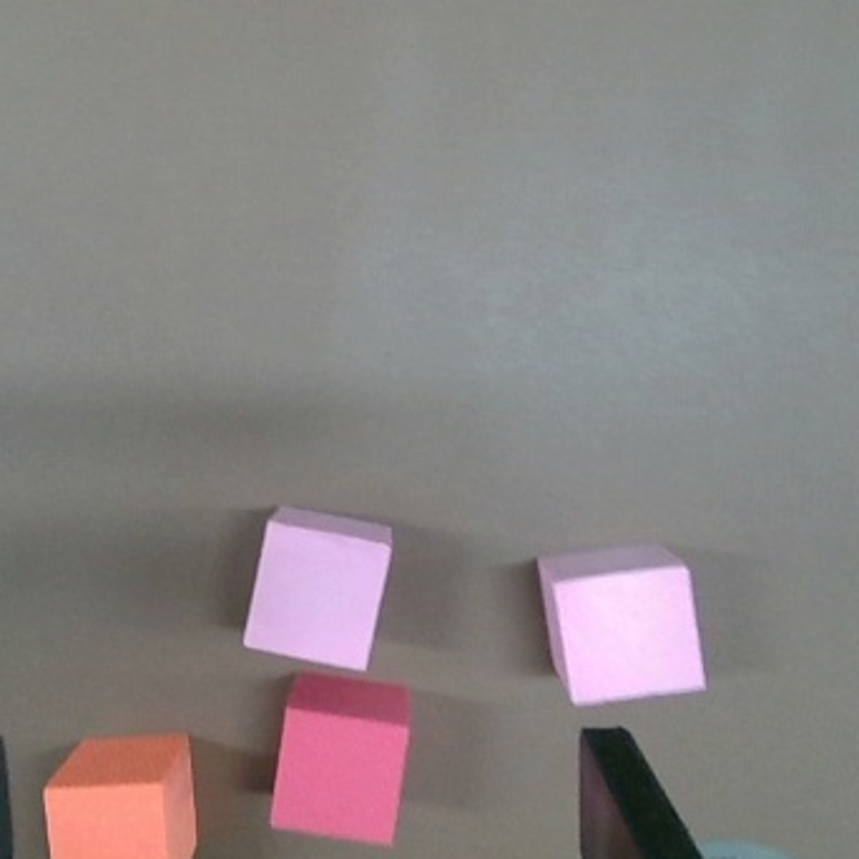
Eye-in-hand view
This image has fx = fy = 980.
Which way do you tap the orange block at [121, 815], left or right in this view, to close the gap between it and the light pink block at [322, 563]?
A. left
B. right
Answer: B.
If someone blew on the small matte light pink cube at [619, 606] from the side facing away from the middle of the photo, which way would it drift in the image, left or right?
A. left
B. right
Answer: A.
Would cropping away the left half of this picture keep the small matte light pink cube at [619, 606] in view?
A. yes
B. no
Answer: A.
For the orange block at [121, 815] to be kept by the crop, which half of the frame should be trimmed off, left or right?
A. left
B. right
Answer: B.
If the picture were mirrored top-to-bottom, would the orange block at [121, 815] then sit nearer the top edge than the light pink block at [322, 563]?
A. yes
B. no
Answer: A.
